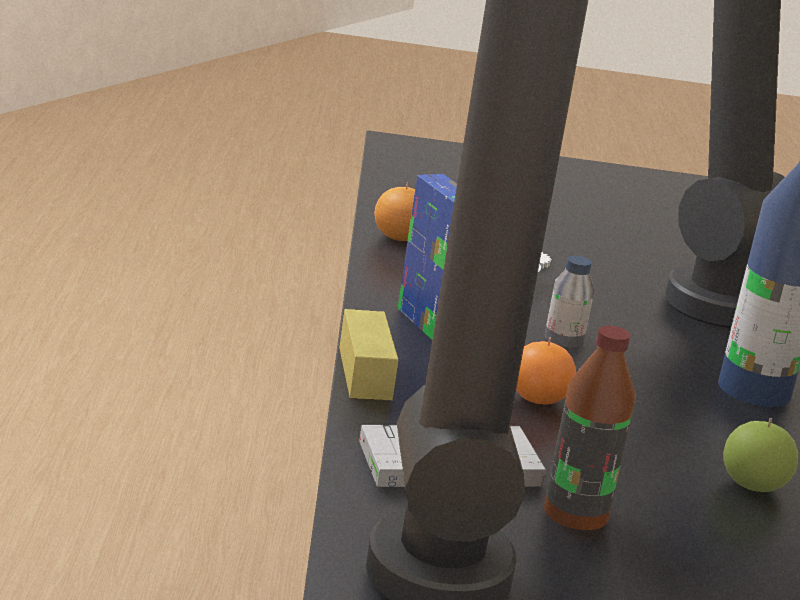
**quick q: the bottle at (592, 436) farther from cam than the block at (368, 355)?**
No

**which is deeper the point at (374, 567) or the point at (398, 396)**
The point at (398, 396)

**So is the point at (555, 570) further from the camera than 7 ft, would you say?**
No

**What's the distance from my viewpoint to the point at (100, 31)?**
15.8 ft

